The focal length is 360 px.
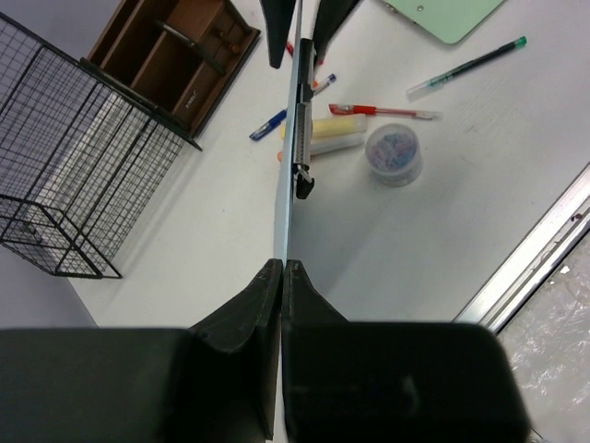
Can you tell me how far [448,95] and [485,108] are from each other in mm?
46

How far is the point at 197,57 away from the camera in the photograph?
0.530 metres

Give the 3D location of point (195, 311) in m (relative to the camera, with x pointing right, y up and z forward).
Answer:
(-0.147, -0.124, 0.519)

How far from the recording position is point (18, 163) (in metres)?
0.637

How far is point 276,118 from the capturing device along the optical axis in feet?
1.696

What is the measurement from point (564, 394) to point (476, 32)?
410 mm

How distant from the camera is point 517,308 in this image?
37.0cm

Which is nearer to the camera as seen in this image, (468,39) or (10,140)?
(468,39)

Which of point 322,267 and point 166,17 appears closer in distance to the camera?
point 322,267

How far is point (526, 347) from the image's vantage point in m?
0.356

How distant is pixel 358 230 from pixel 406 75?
0.210 m

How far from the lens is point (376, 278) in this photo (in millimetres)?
431

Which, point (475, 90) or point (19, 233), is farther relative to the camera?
point (19, 233)

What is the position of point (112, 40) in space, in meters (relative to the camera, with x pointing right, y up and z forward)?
(-0.266, 0.265, 0.509)

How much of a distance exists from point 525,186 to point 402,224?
0.445ft

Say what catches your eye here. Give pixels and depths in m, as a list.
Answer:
- red pen (383, 111): 0.461 m
- yellow highlighter (334, 132): 0.474 m
- green pen (470, 67): 0.427 m
- small round tub (395, 153): 0.399 m
- thin pale-blue clipboard (293, 138): 0.164 m

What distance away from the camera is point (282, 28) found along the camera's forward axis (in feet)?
0.716

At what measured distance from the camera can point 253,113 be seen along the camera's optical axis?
542 millimetres
